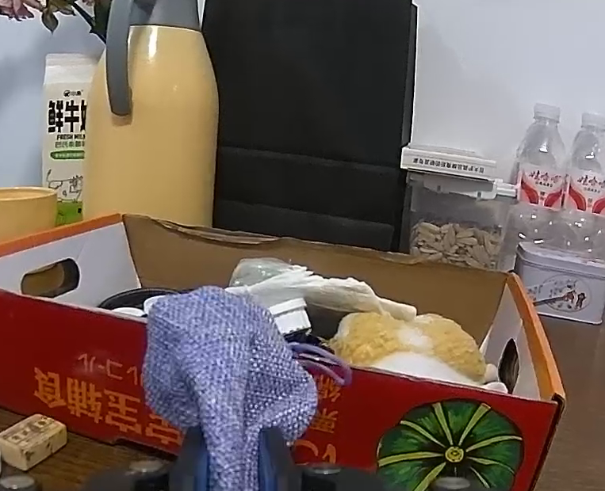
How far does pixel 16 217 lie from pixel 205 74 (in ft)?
0.78

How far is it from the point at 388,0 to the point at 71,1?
15.83 inches

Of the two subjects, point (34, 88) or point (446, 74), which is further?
point (34, 88)

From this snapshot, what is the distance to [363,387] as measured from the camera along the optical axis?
223 mm

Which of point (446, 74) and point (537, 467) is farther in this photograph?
point (446, 74)

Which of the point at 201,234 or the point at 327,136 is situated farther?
the point at 327,136

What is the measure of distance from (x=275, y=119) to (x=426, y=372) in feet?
1.48

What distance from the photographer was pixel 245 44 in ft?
2.19

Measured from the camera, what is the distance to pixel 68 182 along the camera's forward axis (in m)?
0.67

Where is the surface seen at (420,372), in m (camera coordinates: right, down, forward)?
(0.057, 0.060, 0.274)

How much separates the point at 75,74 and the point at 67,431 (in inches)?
20.79

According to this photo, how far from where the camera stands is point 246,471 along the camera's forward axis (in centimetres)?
11.6

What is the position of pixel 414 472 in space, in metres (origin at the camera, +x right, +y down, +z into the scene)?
(0.047, 0.091, 0.225)

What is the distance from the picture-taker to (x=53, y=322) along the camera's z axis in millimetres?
255

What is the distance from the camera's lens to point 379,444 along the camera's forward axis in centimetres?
22.6

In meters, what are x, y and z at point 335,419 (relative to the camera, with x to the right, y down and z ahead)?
(0.014, 0.069, 0.229)

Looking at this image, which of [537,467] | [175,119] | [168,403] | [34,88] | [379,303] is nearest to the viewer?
[168,403]

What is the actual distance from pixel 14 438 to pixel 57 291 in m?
0.17

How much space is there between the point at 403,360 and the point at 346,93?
41.4 centimetres

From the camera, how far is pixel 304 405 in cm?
13.7

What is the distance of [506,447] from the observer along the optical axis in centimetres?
21.2

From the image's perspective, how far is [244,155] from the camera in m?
0.68

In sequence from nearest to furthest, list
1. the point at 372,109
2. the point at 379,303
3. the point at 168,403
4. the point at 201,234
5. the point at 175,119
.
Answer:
the point at 168,403
the point at 379,303
the point at 201,234
the point at 175,119
the point at 372,109
